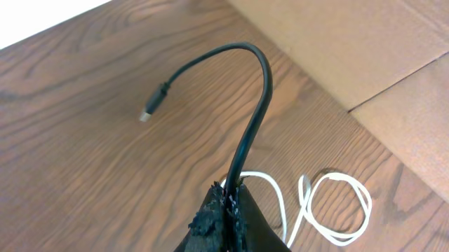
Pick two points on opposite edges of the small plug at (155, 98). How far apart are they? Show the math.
Actual size: about 6.9 cm
Opposite edges: (140, 120), (167, 84)
Size in pixels = sqrt((167 - 140)^2 + (120 - 84)^2) = 45 px
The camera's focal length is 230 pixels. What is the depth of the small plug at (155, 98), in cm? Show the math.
Distance from the camera = focal length * actual size / size in pixels = 230 * 6.9 / 45 = 35.3 cm
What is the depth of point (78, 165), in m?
0.29
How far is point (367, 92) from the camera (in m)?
0.35
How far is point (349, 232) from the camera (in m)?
0.32
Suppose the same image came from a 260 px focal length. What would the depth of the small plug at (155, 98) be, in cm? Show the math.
Distance from the camera = focal length * actual size / size in pixels = 260 * 6.9 / 45 = 39.9 cm
